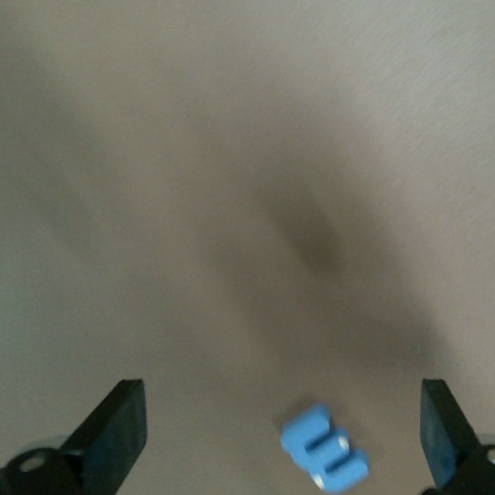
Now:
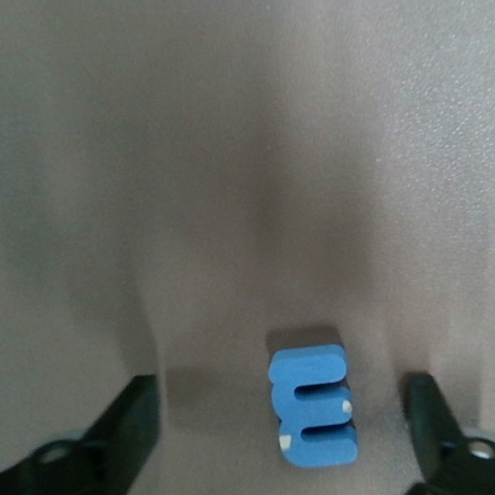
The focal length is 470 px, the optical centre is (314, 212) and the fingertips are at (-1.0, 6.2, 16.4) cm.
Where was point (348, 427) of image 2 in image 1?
[357, 452]
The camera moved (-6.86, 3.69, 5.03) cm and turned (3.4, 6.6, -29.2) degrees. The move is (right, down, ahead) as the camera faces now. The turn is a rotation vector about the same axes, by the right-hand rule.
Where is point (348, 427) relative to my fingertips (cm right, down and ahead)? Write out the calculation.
In image 1: (357, 452)
Lens distortion: small
Without the rotation = (357, 452) rotated by (-3.4, -6.6, 29.2) degrees = (171, 466)
Shift in x = 171 − 348 = -177 px
Pixels from centre = 171 − 314 = -143 px
Depth = (focal length × move right − pixels from centre × move ahead) / shift = (470 × (-6.86) − (-143) × 5.03) / (-177) = (-3224.2 − (-719.29)) / (-177) = -2504.91 / (-177) = 14.2 cm
Right of the camera = (x − centre x) × depth / focal length = (348 − 314) × 14.2 / 470 = 1.0 cm
Down from the camera = (y − centre y) × depth / focal length = (427 − 212) × 14.2 / 470 = 6.5 cm
Offset = (right, down, depth) − fingertips = (1.0, 6.5, 14.2) − (-1.0, 6.2, 16.4) = (2.0, 0.3, -2.2) cm
Would closing now pinch that exact spot? maybe
